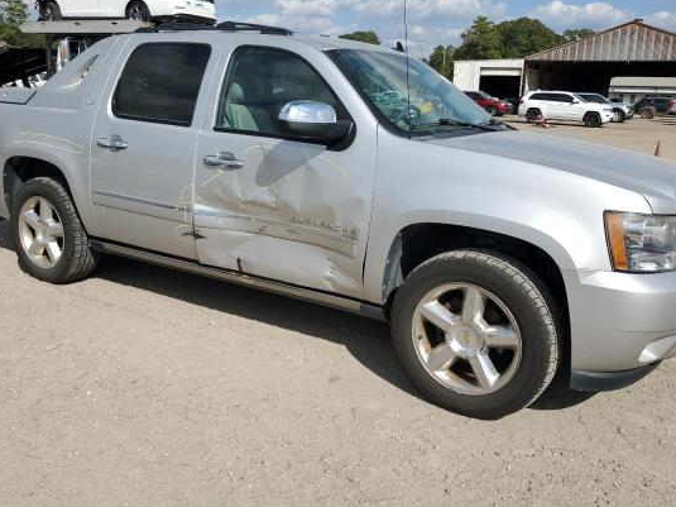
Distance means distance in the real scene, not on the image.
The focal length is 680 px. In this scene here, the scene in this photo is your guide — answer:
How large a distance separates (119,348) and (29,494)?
1387mm

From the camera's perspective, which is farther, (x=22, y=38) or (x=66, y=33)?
(x=22, y=38)

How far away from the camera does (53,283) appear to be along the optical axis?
16.5 feet

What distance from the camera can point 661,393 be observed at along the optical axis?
3.56 meters

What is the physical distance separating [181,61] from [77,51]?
850 centimetres

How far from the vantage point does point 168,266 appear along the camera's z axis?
441cm

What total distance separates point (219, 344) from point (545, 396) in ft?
6.21

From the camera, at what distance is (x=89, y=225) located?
469 cm

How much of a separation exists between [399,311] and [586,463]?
109 centimetres

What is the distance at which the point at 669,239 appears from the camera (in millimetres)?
2935

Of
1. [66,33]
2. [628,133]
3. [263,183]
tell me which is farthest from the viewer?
[628,133]

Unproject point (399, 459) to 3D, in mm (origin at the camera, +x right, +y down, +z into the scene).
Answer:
(270, 895, 2955)

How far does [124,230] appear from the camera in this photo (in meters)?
4.47

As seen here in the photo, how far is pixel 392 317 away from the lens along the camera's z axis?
346 cm

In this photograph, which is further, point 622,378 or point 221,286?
point 221,286

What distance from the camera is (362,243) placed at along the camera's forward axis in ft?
11.4

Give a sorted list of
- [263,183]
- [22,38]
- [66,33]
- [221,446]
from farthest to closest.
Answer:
[22,38] → [66,33] → [263,183] → [221,446]

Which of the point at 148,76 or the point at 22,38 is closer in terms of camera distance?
the point at 148,76

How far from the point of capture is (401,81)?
13.0 feet

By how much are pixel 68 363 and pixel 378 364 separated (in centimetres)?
173

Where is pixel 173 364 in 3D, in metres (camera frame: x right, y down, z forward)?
(-0.92, 0.62, 3.81)

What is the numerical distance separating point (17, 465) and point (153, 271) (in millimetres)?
2765

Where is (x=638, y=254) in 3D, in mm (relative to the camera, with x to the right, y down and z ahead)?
(1291, 5, 2877)
